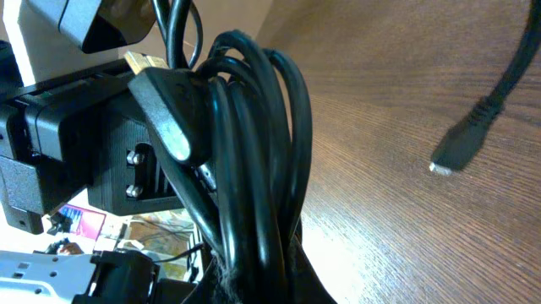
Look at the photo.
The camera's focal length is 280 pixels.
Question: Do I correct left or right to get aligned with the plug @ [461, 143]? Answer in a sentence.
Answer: The side of the gripper that the plug @ [461, 143] is on is the right.

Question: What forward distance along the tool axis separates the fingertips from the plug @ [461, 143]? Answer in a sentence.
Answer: Along the gripper's pointing direction, the plug @ [461, 143] lies ahead of the fingertips by 3.9in.

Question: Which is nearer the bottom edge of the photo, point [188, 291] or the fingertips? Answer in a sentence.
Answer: Point [188, 291] is closer to the bottom edge than the fingertips.

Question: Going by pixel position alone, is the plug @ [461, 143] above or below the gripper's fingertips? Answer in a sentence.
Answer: In the image, the plug @ [461, 143] is above the gripper's fingertips.

